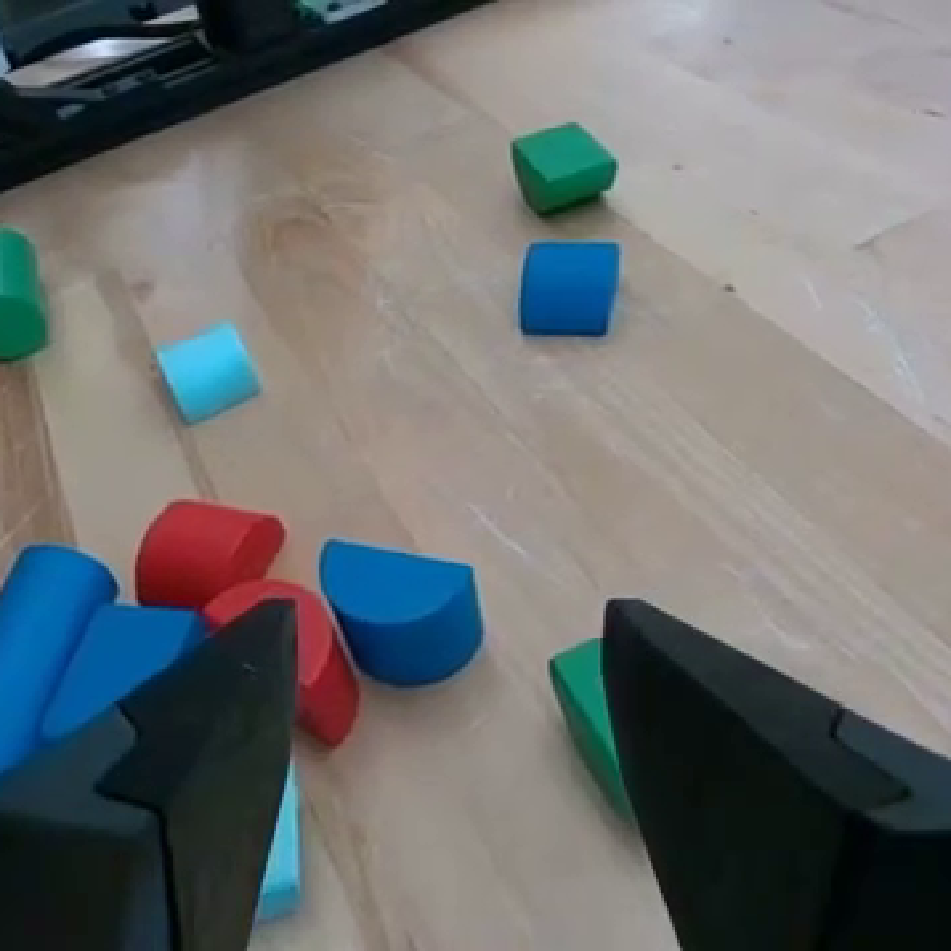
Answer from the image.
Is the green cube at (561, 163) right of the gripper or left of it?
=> right
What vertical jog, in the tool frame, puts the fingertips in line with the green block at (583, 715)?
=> down by 5.6 centimetres
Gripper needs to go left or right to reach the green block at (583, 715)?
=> right
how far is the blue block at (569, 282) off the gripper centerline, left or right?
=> right by 5.7 centimetres
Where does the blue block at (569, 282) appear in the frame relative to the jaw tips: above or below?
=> above
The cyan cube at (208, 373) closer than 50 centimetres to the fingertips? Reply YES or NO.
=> YES
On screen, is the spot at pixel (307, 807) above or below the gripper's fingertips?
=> below
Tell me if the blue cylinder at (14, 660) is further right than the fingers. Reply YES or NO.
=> NO
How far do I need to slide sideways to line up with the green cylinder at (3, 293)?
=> left by 15.4 centimetres
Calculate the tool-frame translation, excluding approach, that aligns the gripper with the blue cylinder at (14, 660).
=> left by 9.9 centimetres, down by 6.3 centimetres
